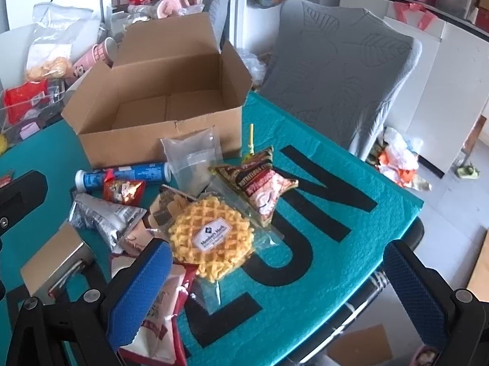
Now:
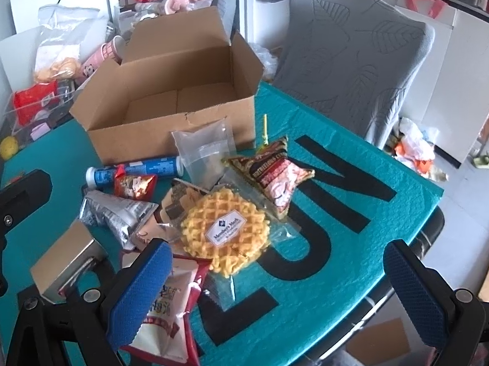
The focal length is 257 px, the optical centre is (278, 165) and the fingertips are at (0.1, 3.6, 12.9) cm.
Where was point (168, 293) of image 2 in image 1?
[157, 296]
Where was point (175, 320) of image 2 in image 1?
[164, 323]
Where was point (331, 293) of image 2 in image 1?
[312, 299]
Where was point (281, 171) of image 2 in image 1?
[266, 181]
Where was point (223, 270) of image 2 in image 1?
[209, 275]
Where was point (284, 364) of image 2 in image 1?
out of view
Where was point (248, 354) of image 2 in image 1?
[233, 356]
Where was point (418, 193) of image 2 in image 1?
[398, 205]
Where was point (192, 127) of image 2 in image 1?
[180, 135]
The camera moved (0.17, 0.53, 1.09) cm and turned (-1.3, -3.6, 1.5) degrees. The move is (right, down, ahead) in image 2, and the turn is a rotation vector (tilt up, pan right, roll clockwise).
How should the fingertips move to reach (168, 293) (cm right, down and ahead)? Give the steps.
In image 1: (157, 296)
Lens distortion: too large to triangulate
Depth by eye: about 18.9 cm
Right of the camera: about -9.5 cm
Down from the camera: about 11.2 cm
Offset = (right, down, depth) - fingertips = (-9.5, 11.2, 18.9) - (0.1, 3.6, 12.9) = (-9.6, 7.6, 6.0) cm
Between the fingers? no
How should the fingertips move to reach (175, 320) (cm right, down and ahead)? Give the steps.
In image 1: (164, 323)
Lens distortion: too large to triangulate
Depth by eye: about 16.9 cm
Right of the camera: about -8.4 cm
Down from the camera: about 12.7 cm
Offset = (right, down, depth) - fingertips = (-8.4, 12.7, 16.9) - (0.1, 3.6, 12.9) = (-8.5, 9.1, 4.0) cm
Between the fingers? no
